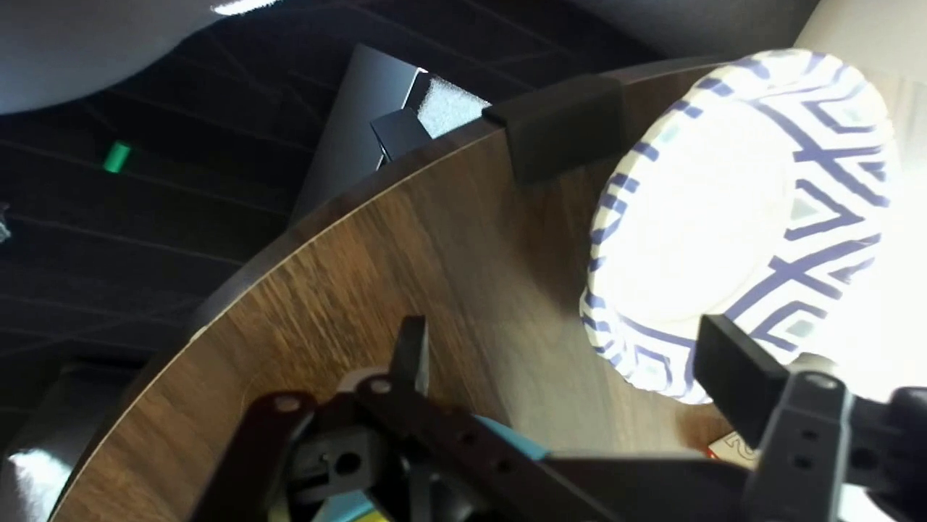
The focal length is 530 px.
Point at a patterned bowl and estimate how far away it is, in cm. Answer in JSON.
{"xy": [744, 201], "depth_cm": 25.6}
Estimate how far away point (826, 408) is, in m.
0.105
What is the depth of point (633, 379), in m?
0.232
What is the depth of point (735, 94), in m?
0.188
